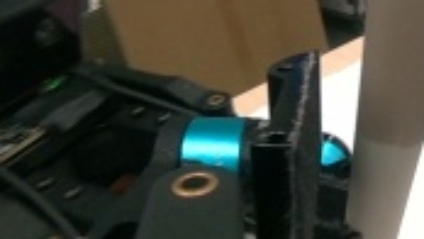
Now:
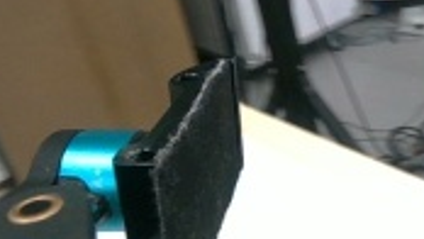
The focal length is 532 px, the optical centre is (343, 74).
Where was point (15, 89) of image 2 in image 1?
[157, 36]
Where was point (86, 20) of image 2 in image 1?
out of view
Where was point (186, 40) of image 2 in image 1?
out of view
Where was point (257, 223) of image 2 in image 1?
out of view
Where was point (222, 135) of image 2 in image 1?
on the gripper
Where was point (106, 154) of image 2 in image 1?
on the gripper
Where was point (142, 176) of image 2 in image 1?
on the gripper
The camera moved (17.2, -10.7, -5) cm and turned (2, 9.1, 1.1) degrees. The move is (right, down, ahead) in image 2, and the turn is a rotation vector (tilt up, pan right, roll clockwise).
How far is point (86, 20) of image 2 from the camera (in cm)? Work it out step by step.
In image 1: out of view, so can't triangulate
Depth by eye ≈ 190.2 cm
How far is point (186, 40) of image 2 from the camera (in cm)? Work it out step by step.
In image 1: out of view, so can't triangulate
Depth by eye ≈ 218.0 cm
